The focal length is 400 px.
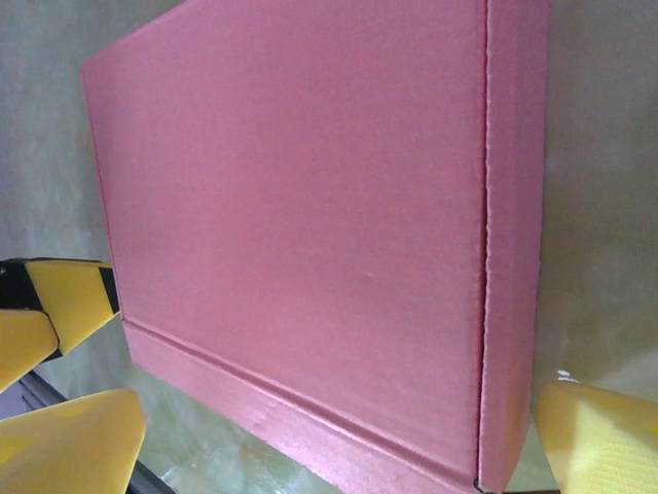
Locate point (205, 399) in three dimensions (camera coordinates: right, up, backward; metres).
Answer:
(-0.054, -0.064, -0.168)

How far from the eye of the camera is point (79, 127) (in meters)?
0.277

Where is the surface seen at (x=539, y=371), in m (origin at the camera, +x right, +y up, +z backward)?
(0.056, -0.033, -0.107)

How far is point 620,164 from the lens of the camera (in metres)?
0.087

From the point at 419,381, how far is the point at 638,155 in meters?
0.069

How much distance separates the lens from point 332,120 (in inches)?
3.89

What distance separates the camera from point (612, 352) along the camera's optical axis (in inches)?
3.75

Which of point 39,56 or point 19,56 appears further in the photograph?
point 19,56

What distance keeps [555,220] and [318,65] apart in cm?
7.0

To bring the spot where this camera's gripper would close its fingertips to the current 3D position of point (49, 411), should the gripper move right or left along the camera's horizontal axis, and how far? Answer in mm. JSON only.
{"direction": "left", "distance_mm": 58}

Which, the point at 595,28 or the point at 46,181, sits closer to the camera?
the point at 595,28

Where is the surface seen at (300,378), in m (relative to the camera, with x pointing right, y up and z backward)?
(-0.010, -0.040, -0.123)

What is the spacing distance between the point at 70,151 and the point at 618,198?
0.340 metres

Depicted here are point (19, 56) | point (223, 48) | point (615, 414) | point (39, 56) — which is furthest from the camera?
point (19, 56)

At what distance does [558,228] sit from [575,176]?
13 mm

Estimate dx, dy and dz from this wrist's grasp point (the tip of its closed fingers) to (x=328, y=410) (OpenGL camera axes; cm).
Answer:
(-0.3, -1.1, -2.5)

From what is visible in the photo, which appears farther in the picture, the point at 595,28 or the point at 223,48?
the point at 223,48

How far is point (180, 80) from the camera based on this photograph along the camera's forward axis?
13.7 cm

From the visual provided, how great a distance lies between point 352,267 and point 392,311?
0.050ft

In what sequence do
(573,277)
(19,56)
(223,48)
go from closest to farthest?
(573,277)
(223,48)
(19,56)

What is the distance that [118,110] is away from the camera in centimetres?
16.9

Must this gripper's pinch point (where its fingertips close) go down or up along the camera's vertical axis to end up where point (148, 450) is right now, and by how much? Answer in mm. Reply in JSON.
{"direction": "down", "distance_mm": 122}

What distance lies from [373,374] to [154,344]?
12.8 centimetres

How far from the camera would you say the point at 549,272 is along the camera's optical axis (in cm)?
10.1

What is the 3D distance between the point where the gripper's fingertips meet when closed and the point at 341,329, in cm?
2.1

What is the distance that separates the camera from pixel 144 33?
14.6 cm

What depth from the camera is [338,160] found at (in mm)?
100
